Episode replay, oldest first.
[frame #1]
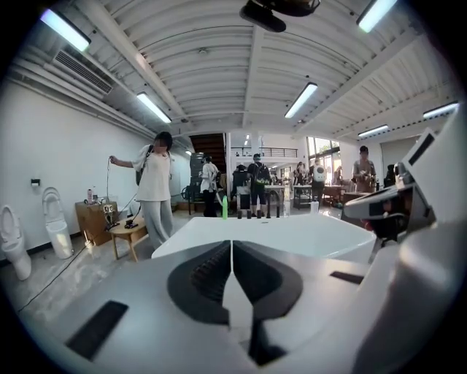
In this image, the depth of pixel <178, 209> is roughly 3.3 m.
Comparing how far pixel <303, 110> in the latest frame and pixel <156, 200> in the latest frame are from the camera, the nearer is pixel <156, 200> in the latest frame.
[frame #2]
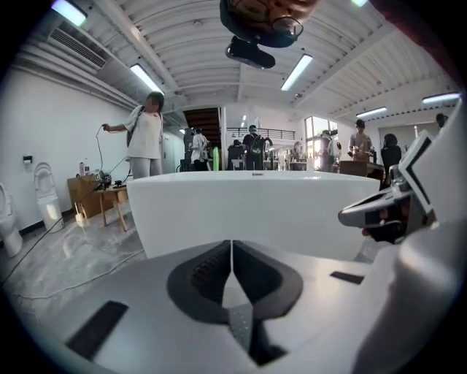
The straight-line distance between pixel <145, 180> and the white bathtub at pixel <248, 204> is 0.4 m.
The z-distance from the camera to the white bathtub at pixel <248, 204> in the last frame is 0.4 m.
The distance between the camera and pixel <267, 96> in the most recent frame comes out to 2.8 m.
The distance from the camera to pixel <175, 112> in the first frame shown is 2.2 m.
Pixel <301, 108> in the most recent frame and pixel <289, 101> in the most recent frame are 0.5 m apart.
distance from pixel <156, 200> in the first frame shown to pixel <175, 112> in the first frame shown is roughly 2.3 m
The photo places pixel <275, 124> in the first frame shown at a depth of 3.2 m.
